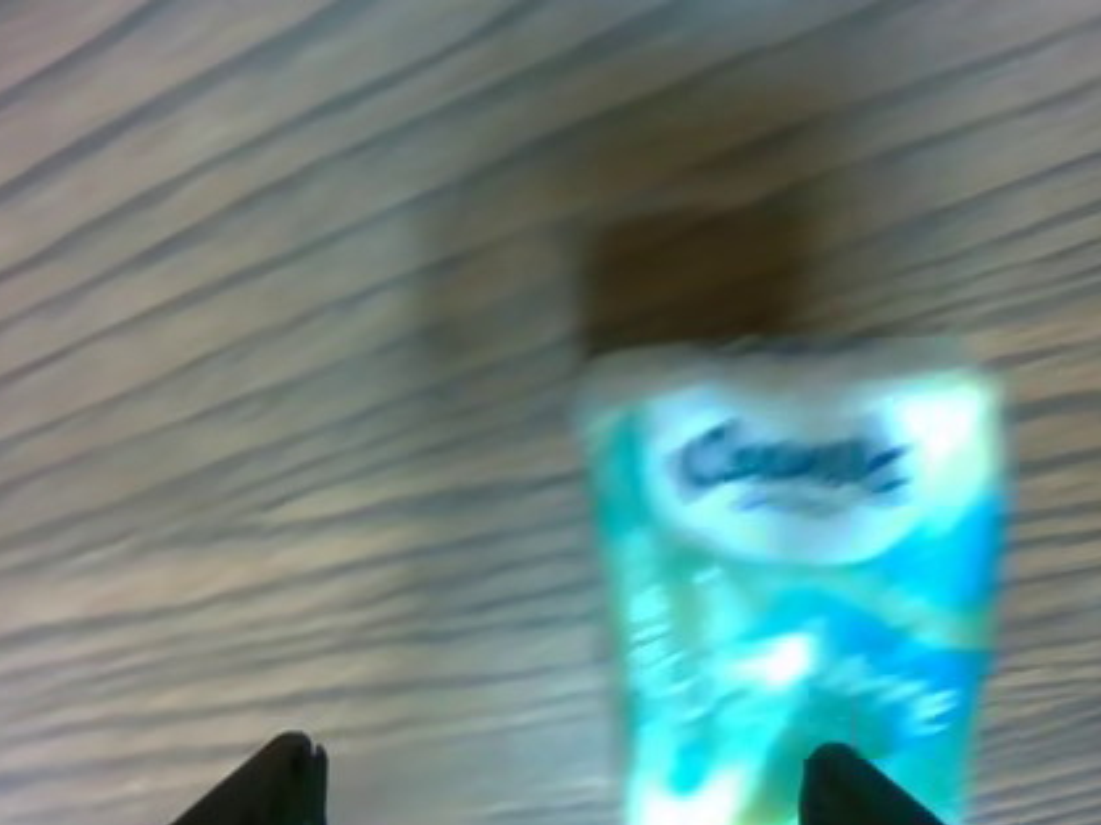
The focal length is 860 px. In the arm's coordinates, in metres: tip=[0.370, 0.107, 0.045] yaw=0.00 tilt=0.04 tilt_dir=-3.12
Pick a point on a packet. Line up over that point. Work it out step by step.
Packet: pixel (794, 607)
Spot straight below the gripper: (598, 642)
Error right in the image ~ 0.025 m
Error up in the image ~ 0.009 m
Image right, in the arm's axes = (cos(yaw), sin(yaw)) = (cos(0.00), sin(0.00)) = (1.000, 0.000)
Image up, in the arm's axes = (-sin(yaw), cos(yaw)) = (0.000, 1.000)
Move = error right * image right + error up * image up = 0.025 * (1.000, 0.000) + 0.009 * (0.000, 1.000) = (0.025, 0.009) m
Target = tip + move = (0.370, 0.107) + (0.025, 0.009) = (0.395, 0.116) m
Distance to move = sqrt(0.025**2 + 0.009**2) = 0.027 m
Already lined up (within 0.02 m)? 0.027 >= 0.02, so no
